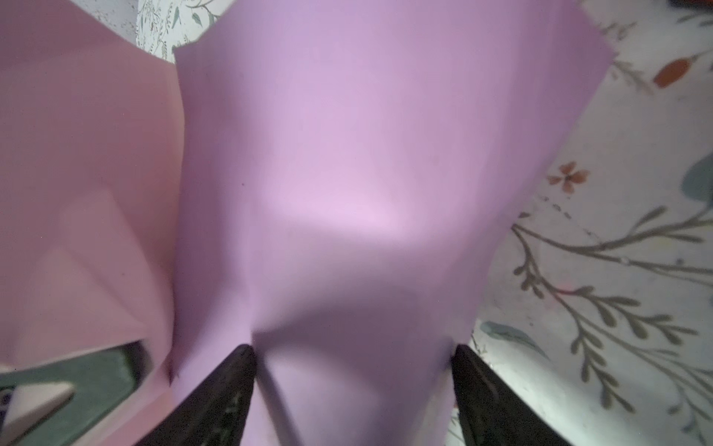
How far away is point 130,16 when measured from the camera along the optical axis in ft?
1.691

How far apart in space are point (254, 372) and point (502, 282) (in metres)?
0.107

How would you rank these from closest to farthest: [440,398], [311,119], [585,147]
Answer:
[311,119] → [585,147] → [440,398]

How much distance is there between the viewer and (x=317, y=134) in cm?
6.8

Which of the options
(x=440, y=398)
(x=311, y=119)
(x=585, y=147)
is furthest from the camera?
(x=440, y=398)

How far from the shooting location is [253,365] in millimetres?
93

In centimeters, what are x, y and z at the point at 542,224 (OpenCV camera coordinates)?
(7.4, 0.3, 9.9)

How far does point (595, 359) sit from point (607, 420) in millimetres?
20

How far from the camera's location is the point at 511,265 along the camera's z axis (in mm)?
105

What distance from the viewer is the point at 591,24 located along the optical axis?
0.089 meters

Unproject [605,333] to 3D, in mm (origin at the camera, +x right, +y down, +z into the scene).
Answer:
(89, 39, 88)

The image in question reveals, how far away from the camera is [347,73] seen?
0.063 meters

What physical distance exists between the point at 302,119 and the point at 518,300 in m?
0.107

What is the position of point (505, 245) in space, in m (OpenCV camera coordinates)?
(0.065, 0.012, 0.106)

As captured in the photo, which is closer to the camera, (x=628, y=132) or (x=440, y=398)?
(x=628, y=132)

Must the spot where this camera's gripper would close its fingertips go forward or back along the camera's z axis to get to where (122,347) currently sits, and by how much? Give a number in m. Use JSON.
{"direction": "back", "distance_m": 0.019}

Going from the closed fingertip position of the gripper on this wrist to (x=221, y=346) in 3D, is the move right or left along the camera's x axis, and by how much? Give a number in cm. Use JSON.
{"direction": "left", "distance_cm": 5.8}

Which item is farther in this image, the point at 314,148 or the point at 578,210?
the point at 578,210

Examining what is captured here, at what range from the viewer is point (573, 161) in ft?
0.304

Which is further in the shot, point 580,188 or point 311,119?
point 580,188

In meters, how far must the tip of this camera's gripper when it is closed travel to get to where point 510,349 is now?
0.068

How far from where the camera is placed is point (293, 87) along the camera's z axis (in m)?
0.068

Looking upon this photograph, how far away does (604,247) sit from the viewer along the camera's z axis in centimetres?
8.8

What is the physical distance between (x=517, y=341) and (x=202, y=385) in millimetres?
117

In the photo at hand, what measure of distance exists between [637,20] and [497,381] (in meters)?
0.119

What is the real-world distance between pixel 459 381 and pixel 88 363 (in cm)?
11.6

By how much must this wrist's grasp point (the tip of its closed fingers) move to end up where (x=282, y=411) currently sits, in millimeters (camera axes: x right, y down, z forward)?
(-27, 21, 3)
